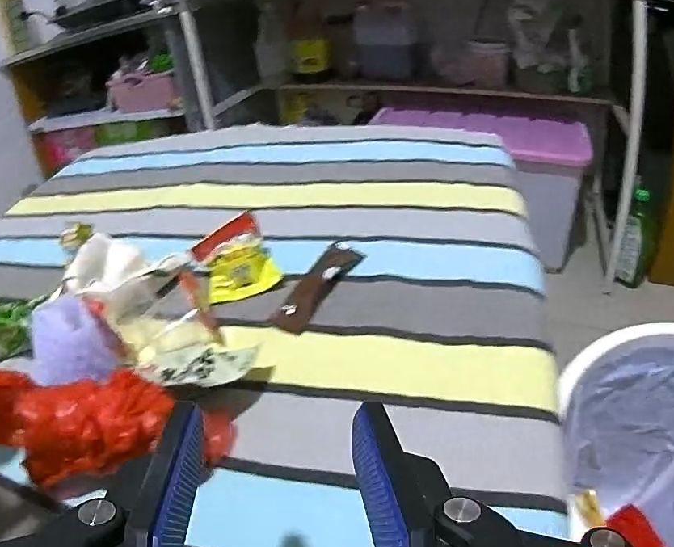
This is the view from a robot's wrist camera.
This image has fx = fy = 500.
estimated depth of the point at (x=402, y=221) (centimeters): 39.8
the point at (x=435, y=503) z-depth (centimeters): 8.2
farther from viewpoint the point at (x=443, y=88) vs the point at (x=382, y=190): point at (x=443, y=88)
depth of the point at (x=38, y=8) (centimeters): 130.2
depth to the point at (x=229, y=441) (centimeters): 23.5
